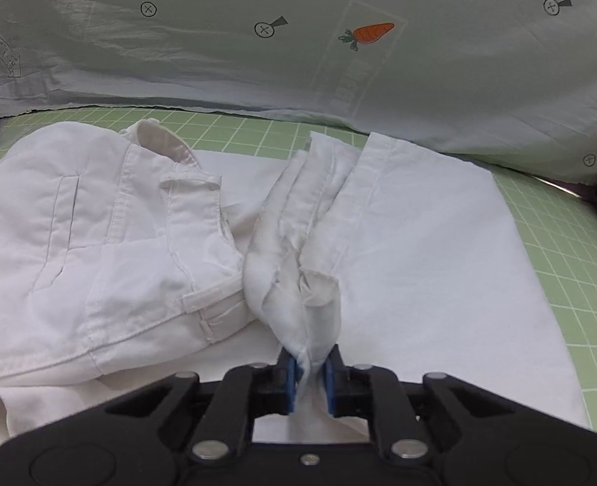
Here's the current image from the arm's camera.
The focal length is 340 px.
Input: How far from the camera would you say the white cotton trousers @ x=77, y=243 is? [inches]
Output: About 7.6 inches.
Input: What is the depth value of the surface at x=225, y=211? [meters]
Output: About 0.247 meters.
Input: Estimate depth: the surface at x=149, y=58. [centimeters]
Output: About 44.2 centimeters.
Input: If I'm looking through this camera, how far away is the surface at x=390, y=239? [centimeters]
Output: About 25.0 centimeters.
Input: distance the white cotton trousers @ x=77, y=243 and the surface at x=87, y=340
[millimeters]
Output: About 94 millimeters.
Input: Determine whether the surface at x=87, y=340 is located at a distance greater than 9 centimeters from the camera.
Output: Yes.
